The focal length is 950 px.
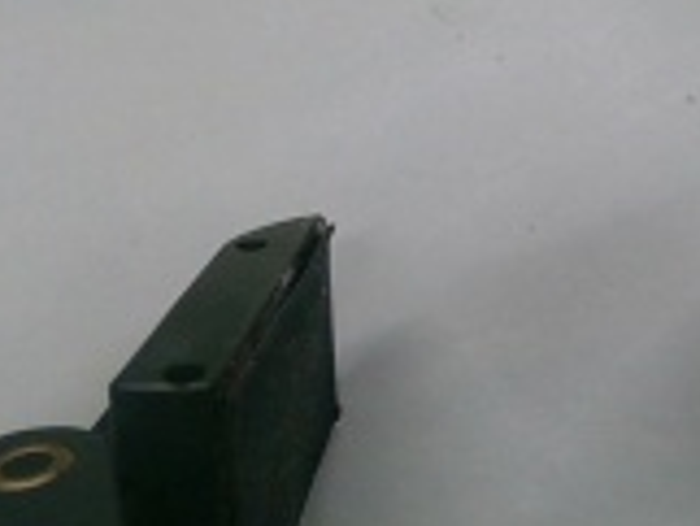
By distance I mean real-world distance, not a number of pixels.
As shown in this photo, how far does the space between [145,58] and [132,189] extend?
0.022 metres

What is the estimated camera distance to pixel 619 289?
11.1cm

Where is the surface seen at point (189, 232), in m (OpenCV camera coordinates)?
(-0.020, -0.004, 0.123)

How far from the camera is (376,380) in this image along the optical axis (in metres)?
0.109

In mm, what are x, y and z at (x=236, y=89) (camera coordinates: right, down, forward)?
(-15, -24, 134)

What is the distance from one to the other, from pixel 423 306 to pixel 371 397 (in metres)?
0.013

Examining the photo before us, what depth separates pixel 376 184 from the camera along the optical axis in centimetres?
12.3

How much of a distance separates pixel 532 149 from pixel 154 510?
7.3cm

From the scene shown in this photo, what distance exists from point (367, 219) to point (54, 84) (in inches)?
1.98

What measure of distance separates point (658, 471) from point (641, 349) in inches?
0.57

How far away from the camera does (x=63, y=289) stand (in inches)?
4.78

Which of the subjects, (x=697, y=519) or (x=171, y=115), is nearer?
(x=697, y=519)

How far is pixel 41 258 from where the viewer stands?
124 mm

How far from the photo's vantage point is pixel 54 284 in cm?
12.2

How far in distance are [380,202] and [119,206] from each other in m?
0.033

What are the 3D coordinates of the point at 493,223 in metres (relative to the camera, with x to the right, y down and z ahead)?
(0.018, -0.005, 0.118)

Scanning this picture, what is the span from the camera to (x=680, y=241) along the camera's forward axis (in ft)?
0.370

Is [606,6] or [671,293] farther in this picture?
[606,6]

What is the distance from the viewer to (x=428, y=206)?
12.0 centimetres

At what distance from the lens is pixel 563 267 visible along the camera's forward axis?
0.371ft
